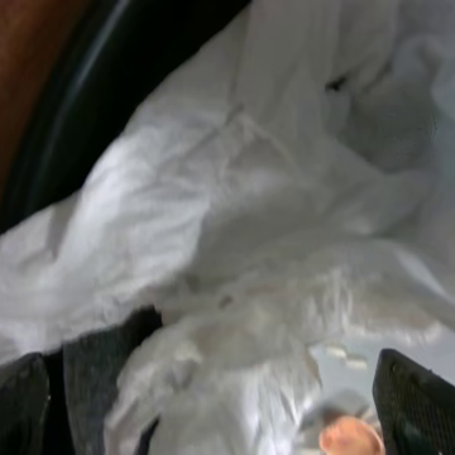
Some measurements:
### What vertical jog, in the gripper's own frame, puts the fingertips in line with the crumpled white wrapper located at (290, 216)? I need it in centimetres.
Up by 2.8 cm.

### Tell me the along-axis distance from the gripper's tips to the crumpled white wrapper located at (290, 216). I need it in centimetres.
2.7 cm.

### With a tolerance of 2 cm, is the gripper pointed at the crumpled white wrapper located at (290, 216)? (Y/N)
N.

